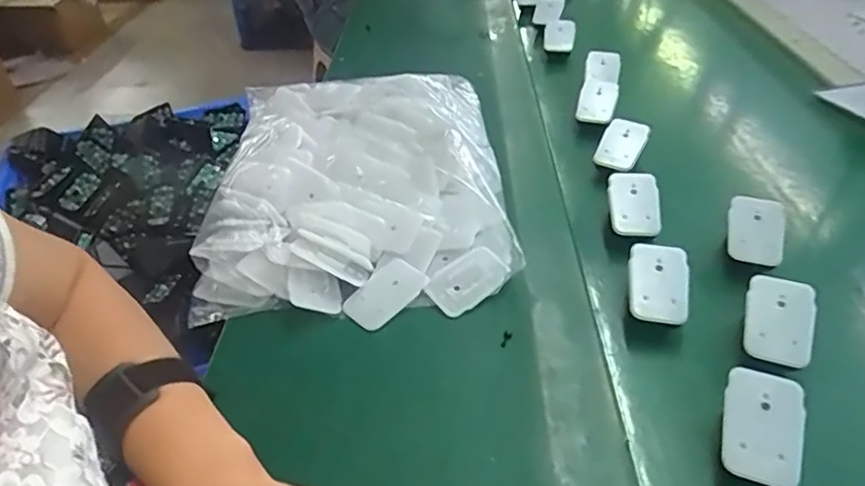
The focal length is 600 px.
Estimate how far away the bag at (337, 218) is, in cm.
58.9
